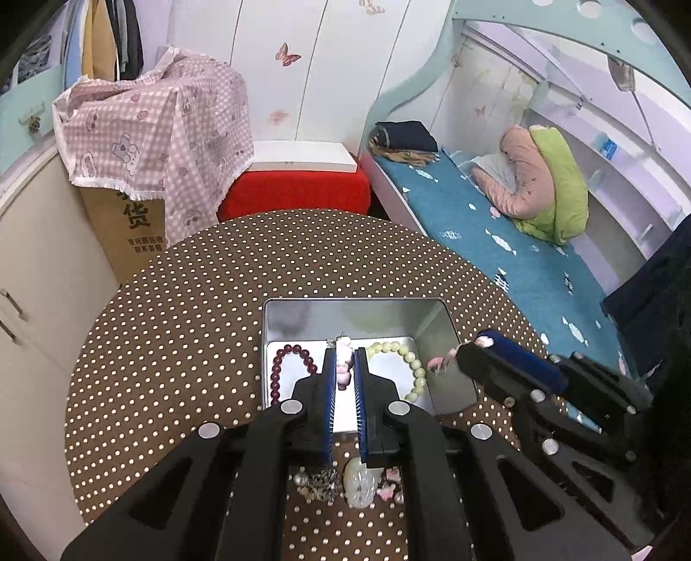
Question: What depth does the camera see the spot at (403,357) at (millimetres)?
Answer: 247 millimetres.

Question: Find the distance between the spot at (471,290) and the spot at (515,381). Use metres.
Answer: 0.257 metres.

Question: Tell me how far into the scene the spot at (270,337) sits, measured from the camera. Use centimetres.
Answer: 22.2 centimetres.

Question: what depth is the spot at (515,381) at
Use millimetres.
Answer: 101 millimetres.

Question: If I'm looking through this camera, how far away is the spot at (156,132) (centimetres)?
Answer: 46.6 centimetres.

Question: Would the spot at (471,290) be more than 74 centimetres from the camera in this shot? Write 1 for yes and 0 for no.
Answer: 0

